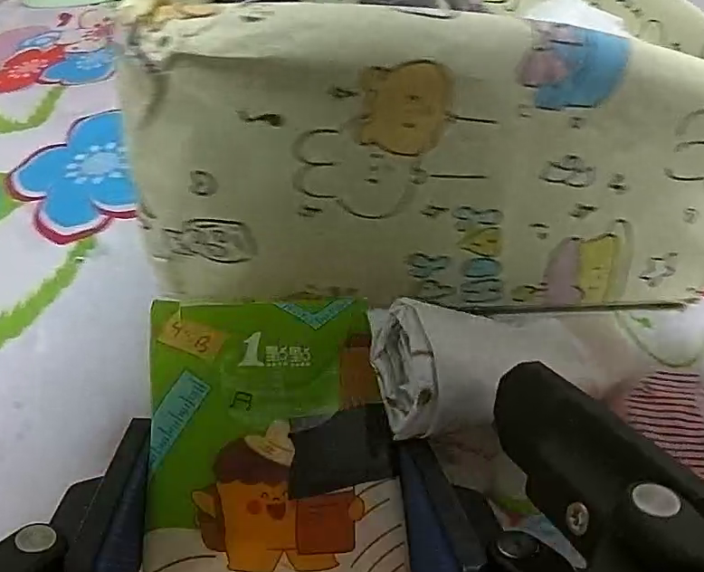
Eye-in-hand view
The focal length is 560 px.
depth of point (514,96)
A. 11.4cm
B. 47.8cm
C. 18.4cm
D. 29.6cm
A.
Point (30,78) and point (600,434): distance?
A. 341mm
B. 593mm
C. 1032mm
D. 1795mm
A.
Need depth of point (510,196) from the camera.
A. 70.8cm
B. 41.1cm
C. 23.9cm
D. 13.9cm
D.
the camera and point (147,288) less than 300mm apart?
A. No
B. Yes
B.
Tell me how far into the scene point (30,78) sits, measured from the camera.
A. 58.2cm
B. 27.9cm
B.
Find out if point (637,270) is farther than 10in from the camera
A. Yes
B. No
B.
